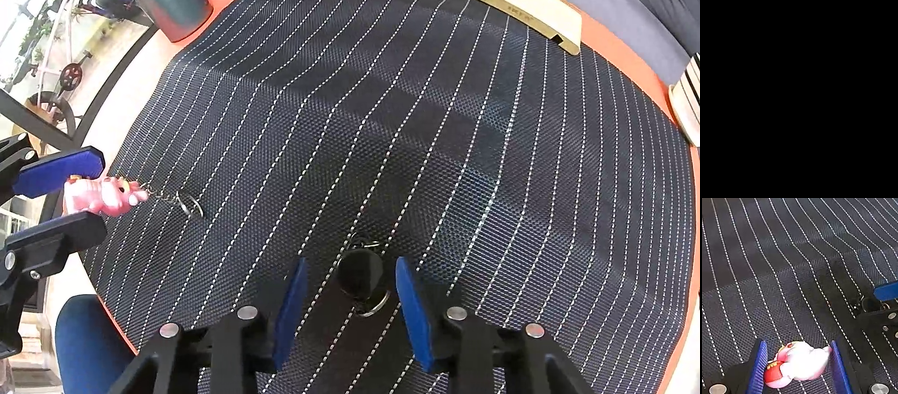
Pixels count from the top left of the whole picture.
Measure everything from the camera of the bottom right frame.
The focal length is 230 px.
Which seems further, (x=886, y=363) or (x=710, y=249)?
(x=710, y=249)

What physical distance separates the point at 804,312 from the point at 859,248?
11.6 centimetres

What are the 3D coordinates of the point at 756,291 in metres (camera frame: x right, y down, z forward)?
(-0.043, -0.005, 0.228)

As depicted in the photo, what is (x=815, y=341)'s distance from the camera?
0.214 m

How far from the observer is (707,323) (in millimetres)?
204

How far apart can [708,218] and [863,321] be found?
234mm

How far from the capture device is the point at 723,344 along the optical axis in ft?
0.650

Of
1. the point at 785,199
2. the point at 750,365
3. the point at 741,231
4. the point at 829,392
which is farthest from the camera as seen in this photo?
the point at 785,199

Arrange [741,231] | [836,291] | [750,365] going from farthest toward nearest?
1. [741,231]
2. [836,291]
3. [750,365]

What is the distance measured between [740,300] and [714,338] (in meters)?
0.046

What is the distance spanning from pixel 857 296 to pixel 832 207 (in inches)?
6.13

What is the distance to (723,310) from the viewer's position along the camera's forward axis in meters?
0.212

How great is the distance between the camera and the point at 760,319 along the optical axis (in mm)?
216

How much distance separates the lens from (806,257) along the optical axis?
25.8cm

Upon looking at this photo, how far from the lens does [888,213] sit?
0.339m

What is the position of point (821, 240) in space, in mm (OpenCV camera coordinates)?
(27, -70, 282)

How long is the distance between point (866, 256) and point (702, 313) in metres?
0.198

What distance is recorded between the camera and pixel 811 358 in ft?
0.369

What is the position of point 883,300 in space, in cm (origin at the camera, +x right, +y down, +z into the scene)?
(8.9, 0.5, 23.4)

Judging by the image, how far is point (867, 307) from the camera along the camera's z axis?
0.238 m

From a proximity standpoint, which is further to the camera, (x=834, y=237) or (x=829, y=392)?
(x=834, y=237)

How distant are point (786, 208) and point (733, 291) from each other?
152 millimetres
